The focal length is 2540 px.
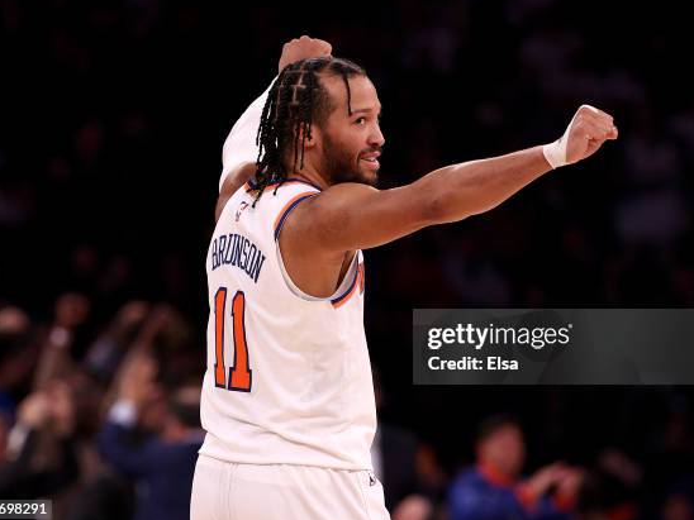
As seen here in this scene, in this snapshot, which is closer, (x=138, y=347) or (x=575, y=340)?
(x=575, y=340)

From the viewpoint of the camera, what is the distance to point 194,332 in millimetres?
18780

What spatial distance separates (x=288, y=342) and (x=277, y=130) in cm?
78

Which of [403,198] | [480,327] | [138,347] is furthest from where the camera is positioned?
[138,347]

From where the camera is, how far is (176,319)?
17608 millimetres

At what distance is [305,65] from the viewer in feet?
24.2

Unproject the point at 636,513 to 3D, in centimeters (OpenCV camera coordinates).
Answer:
(181, 159, 1592)

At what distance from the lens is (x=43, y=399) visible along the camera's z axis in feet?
48.0

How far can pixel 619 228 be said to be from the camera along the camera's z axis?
18518 mm

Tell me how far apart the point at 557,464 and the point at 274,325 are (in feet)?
31.2

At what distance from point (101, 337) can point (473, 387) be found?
127 inches

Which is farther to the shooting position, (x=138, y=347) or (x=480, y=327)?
(x=138, y=347)

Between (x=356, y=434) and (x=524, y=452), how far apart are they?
979cm

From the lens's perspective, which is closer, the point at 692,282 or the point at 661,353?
the point at 661,353

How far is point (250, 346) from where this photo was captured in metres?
7.08

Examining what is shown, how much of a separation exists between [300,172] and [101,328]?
38.9 feet

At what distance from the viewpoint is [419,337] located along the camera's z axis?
13.3 meters

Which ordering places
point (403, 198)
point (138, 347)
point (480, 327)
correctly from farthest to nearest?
point (138, 347) → point (480, 327) → point (403, 198)

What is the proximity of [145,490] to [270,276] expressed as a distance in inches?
293

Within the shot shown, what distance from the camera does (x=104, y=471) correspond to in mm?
13937

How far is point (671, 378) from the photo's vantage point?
48.6 feet

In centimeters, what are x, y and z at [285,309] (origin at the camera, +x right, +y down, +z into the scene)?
(-17, 13, 693)

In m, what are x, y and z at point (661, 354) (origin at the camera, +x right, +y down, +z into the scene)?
(1.73, 0.52, 14.00)
